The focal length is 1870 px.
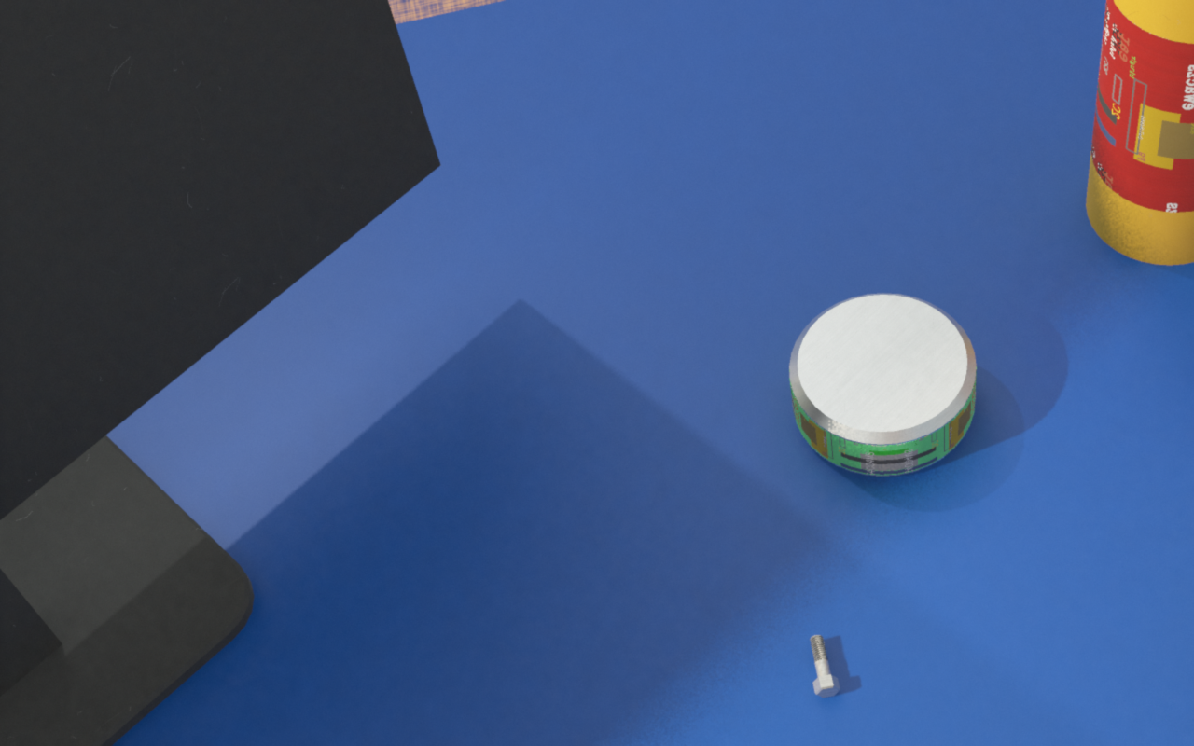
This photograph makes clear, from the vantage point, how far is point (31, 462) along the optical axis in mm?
821

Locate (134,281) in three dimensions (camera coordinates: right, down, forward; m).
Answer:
(-0.199, -0.040, 0.806)

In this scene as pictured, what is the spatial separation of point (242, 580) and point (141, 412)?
0.420 feet

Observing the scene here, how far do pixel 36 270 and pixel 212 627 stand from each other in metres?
0.190

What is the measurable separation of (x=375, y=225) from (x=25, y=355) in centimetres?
25.4

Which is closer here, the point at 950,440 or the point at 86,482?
the point at 950,440

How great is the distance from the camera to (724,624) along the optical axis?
0.830m

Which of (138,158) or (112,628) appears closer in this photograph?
(138,158)

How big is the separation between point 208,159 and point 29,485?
0.168m

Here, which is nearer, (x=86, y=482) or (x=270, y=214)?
(x=270, y=214)

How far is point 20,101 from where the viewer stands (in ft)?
2.334

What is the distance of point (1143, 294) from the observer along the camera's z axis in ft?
2.948

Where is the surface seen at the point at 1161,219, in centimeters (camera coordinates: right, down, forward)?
(26.6, -7.2, 88.0)

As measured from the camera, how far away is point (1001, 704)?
78.9cm

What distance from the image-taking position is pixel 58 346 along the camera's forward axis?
0.795 meters

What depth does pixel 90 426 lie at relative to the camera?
836 millimetres

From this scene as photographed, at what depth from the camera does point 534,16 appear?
42.14 inches
